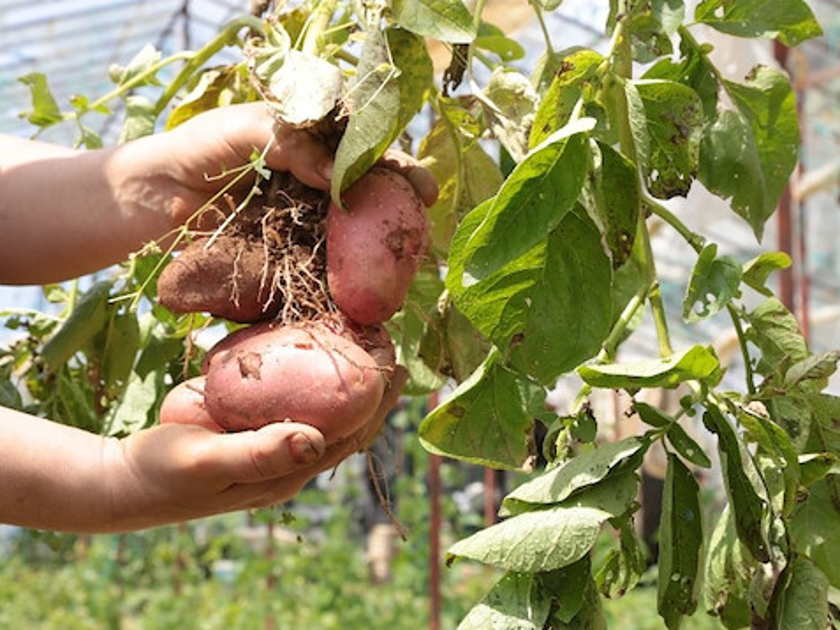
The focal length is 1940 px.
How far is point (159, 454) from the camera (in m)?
1.062
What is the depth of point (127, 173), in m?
1.243
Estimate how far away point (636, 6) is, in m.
1.096
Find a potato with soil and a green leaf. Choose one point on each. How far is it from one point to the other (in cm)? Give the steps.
Potato with soil: at (298, 377), depth ≈ 108.9 cm
Green leaf: at (381, 101), depth ≈ 109.9 cm
Difference across the image ≈ 16.3 cm
Depth difference = 109.9 - 108.9 = 1.0 cm
Distance = √(difference across the image² + depth difference²) = √(16.3² + 1.0²) = 16.3 cm
